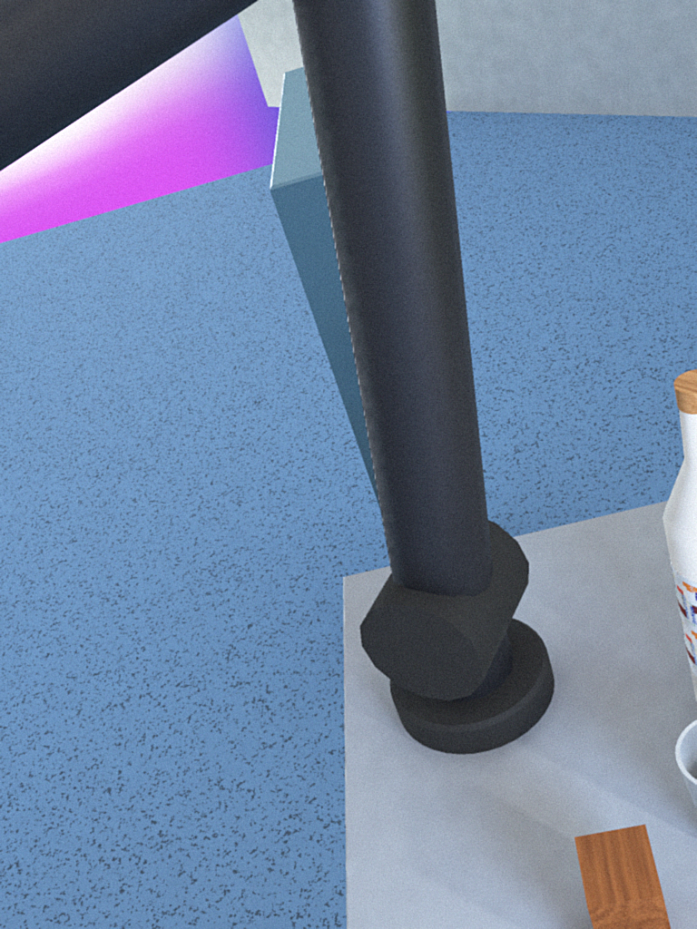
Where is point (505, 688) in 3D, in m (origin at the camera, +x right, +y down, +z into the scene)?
(0.130, 0.186, 0.998)

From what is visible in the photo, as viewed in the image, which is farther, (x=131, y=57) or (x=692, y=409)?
(x=692, y=409)

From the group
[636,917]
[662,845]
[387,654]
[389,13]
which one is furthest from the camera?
[387,654]

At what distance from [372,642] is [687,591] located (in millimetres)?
251

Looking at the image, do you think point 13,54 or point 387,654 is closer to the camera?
point 13,54

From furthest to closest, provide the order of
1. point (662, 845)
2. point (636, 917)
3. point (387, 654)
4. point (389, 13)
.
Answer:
point (387, 654)
point (662, 845)
point (636, 917)
point (389, 13)

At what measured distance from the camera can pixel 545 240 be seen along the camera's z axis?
3811 mm

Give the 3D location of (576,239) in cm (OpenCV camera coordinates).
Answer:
(71.6, -70.4, 375.4)

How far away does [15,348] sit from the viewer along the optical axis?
14.242 ft

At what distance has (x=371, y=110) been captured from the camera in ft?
2.27

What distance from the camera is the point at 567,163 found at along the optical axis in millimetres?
4263

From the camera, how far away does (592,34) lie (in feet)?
14.35

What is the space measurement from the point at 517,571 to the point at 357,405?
931 mm

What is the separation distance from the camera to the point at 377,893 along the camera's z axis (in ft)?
2.99

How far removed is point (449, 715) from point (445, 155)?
18.64 inches

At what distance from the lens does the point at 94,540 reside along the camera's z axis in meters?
3.14

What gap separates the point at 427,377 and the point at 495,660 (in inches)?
11.58

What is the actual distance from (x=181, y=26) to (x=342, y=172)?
0.408ft

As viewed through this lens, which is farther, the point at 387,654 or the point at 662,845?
the point at 387,654

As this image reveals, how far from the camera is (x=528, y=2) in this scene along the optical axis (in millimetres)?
4482

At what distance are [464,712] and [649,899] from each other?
258 mm

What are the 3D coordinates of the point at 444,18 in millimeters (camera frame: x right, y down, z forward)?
(385, -1791, 4809)

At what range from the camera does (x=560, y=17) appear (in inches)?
174.18
